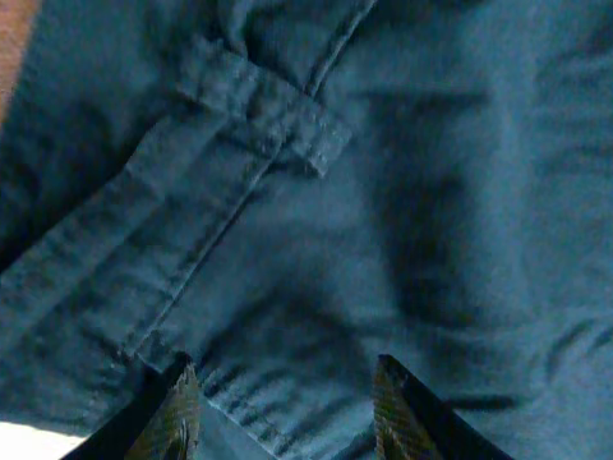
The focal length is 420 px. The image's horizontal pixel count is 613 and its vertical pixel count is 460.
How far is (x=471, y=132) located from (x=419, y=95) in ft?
0.048

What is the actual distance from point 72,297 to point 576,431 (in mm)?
143

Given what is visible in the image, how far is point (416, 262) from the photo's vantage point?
101 millimetres

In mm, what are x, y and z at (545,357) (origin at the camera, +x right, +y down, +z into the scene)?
(67, 35, 117)

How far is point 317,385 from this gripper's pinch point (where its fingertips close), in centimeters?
1.1

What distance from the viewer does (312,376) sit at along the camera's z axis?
10.2 cm

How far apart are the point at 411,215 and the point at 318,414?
0.054 metres

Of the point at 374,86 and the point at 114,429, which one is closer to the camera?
the point at 114,429

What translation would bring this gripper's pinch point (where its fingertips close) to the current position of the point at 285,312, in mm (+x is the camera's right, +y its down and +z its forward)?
(0, -14, 6)

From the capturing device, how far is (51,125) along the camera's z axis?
92 mm

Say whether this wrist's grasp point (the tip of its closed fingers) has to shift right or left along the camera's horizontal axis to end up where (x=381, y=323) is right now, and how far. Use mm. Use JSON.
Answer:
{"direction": "right", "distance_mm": 23}

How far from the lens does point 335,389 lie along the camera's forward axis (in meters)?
0.102

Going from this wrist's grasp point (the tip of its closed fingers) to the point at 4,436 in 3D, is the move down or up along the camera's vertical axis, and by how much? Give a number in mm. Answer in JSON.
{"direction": "down", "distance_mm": 23}

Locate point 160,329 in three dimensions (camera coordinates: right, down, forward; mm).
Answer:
(-33, 22, 92)

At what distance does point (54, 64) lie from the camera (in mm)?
90

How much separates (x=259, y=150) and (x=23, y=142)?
0.055 meters

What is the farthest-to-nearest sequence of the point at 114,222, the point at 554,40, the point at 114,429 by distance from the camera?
the point at 554,40 → the point at 114,222 → the point at 114,429

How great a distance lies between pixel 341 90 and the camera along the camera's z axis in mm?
91

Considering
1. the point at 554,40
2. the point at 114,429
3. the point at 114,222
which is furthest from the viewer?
the point at 554,40

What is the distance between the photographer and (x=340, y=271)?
4.03 inches

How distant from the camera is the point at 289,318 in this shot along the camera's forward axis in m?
0.102

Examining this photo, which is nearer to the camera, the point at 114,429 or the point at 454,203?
the point at 114,429

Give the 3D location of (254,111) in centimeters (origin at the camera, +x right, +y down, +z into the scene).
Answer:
(-1.1, -2.5, 8.6)

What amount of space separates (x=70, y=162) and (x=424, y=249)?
0.280 ft

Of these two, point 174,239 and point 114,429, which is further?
point 174,239

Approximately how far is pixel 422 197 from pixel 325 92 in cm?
3.3

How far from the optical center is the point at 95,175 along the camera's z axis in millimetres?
94
